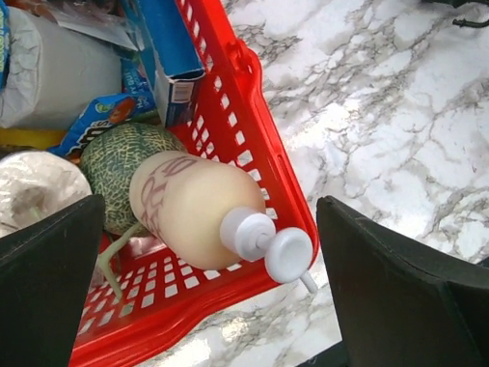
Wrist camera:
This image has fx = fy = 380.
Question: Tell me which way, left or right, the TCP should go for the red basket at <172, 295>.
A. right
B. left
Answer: B.

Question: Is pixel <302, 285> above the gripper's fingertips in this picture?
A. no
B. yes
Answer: A.

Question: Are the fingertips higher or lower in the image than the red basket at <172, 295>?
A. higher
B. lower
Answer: A.

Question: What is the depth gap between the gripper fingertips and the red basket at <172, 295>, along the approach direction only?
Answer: 1.3 cm

